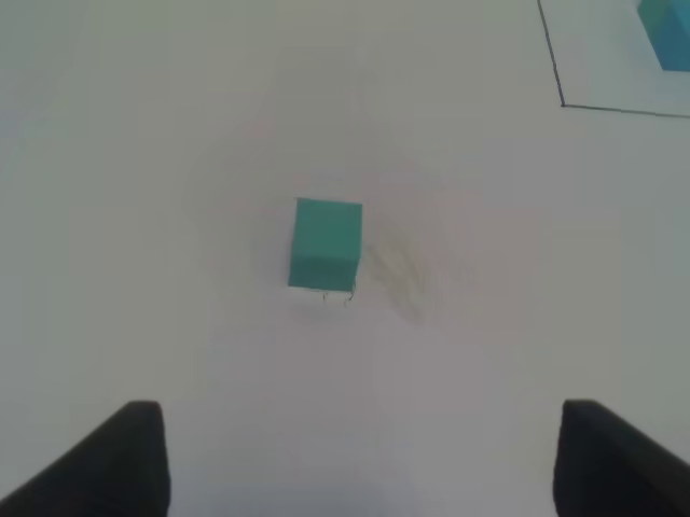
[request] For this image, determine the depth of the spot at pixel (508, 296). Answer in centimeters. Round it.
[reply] 38
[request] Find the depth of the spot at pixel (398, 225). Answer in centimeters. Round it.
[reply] 40
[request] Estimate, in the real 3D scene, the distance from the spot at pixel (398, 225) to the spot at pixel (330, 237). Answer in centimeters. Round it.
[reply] 7
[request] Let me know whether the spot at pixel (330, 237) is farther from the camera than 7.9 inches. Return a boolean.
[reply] true
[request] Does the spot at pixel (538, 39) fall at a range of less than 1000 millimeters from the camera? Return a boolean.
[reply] true
